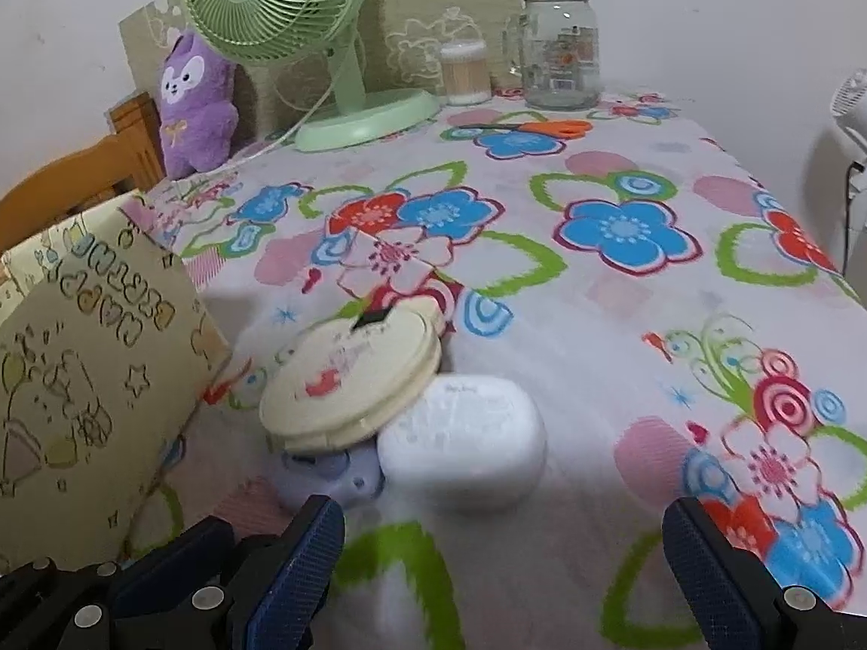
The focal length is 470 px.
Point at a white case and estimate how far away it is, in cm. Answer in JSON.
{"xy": [465, 450], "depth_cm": 13.3}
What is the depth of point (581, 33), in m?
0.360
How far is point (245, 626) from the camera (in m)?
0.063
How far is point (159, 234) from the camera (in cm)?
14.8
